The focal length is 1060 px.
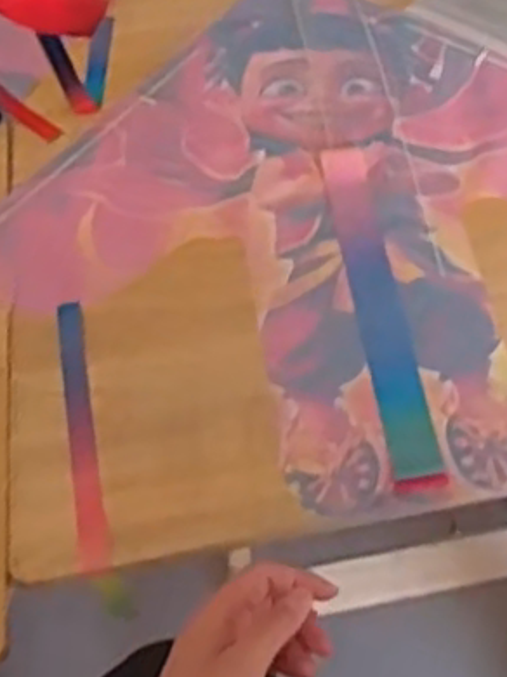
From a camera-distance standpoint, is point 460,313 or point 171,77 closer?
point 460,313

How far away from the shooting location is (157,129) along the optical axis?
1015 mm

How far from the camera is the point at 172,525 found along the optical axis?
0.790m

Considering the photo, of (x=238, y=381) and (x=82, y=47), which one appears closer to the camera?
(x=238, y=381)

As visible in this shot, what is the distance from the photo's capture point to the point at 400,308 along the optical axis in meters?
0.876

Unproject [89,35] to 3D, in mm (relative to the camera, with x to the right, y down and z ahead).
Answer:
(-171, -315, 1092)

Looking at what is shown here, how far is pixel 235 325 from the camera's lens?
882 mm

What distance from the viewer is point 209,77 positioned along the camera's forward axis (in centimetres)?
104.3

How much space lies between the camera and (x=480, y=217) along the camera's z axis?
36.70 inches

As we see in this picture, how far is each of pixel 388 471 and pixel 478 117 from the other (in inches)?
15.23

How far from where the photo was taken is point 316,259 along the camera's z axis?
36.08 inches

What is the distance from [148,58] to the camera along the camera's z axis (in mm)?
1066

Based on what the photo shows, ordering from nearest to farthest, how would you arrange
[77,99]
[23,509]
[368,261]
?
1. [23,509]
2. [368,261]
3. [77,99]

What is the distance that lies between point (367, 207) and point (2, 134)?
13.96 inches

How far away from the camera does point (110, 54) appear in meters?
1.073

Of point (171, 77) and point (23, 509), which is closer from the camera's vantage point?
point (23, 509)

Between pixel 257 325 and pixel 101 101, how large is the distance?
1.032 ft

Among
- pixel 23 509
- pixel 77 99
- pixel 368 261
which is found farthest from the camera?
pixel 77 99

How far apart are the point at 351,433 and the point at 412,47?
447 mm

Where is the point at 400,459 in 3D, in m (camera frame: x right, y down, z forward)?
(0.110, 0.089, 0.803)

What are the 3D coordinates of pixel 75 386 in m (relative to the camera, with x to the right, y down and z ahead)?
(-0.139, 0.036, 0.868)

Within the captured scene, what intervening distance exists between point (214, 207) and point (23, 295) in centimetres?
18.2

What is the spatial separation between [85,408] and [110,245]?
16.1 cm
